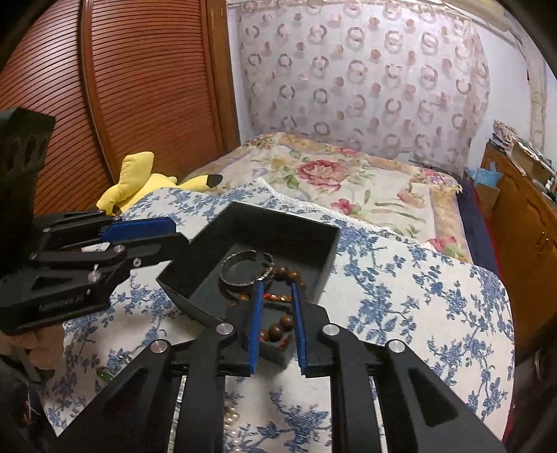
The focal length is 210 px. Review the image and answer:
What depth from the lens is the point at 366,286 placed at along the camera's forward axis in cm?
21.5

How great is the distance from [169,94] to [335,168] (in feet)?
3.030

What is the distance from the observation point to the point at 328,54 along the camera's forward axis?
1.307 m

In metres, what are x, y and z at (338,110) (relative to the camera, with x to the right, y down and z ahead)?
(0.547, -1.105, 1.628)

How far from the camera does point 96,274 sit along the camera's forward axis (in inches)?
2.90

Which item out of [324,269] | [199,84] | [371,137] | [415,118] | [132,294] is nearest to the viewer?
[324,269]

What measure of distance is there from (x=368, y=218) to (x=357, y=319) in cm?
61.9

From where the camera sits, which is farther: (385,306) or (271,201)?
(271,201)

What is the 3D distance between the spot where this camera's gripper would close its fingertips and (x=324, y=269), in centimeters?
5.1

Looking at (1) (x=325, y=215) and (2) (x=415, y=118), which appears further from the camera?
(2) (x=415, y=118)

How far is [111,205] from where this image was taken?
0.490 meters

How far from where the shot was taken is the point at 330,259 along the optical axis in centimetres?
17.9

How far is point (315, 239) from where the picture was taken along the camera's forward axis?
216mm

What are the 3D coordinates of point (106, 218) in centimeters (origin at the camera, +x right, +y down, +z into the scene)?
(-13.2, -1.3, 12.6)

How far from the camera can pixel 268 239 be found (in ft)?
0.808

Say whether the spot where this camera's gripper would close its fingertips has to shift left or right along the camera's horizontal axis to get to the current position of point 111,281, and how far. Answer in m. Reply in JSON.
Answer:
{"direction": "left", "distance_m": 0.084}

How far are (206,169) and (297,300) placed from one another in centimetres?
103.4

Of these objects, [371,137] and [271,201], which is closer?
[271,201]

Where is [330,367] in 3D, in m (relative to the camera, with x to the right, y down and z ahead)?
(0.019, 0.048, 0.065)

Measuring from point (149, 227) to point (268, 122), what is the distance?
2.175 metres

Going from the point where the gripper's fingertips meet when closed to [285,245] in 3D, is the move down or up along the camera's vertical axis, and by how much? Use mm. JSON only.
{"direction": "up", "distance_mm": 25}

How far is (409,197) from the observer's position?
822 millimetres

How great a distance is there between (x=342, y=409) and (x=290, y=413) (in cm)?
12.9

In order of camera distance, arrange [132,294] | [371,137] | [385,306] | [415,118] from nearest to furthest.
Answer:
[385,306], [132,294], [415,118], [371,137]

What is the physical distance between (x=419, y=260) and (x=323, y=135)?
1904mm

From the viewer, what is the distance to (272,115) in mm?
1916

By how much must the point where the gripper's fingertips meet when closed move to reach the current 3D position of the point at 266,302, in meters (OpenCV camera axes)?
(-0.012, 0.032, 0.080)
